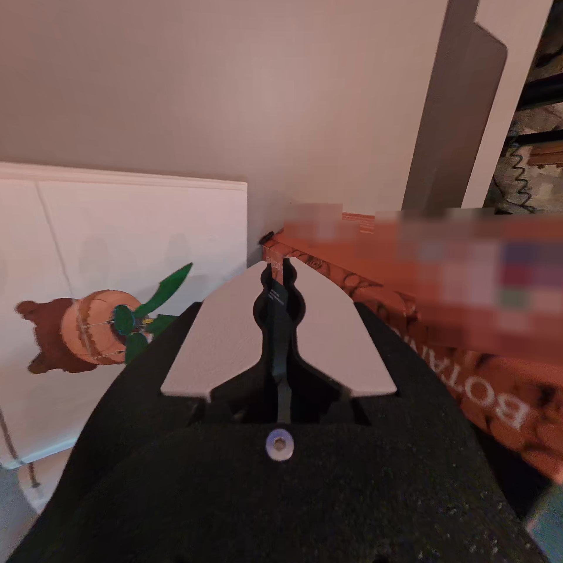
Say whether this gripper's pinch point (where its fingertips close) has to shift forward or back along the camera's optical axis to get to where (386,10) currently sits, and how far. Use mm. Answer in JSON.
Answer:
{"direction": "forward", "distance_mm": 48}

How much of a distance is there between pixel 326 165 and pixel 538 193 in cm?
285.5

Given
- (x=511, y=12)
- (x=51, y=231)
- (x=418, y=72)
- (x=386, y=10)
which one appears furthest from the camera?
(x=511, y=12)

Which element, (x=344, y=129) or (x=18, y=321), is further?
(x=344, y=129)

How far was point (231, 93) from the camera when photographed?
15.9 centimetres

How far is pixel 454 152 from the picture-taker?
0.961 feet

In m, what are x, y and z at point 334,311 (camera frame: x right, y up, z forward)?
(0.020, -0.011, 0.090)

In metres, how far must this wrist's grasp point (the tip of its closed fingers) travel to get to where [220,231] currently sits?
0.070

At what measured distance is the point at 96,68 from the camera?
12.6cm

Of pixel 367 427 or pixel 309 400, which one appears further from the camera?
pixel 309 400

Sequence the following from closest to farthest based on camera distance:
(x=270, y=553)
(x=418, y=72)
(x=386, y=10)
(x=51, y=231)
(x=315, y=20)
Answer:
(x=270, y=553) < (x=51, y=231) < (x=315, y=20) < (x=386, y=10) < (x=418, y=72)

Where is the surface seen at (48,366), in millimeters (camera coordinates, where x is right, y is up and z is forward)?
(-158, -58, 160)

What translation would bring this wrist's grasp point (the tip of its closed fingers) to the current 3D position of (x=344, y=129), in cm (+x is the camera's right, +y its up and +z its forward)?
(5.8, 12.5, 6.6)

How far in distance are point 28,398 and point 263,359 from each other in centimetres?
19.7

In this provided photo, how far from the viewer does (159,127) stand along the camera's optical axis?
0.147m

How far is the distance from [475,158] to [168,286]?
0.410m

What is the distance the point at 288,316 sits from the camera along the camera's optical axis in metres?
0.193

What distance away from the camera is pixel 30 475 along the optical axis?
17.8cm

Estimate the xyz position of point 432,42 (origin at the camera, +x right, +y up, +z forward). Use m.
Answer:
(0.142, 0.225, 0.222)

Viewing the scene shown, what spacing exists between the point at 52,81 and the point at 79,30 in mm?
29

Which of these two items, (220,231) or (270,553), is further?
(220,231)

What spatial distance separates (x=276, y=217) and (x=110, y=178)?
117 millimetres

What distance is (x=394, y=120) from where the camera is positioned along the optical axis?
23.2 centimetres

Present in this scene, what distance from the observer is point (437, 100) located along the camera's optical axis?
0.820ft

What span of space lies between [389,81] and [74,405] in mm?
375

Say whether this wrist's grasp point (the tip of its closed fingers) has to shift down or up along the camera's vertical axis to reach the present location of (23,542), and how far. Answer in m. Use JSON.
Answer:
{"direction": "down", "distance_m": 0.055}

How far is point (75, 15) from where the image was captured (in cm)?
11.6
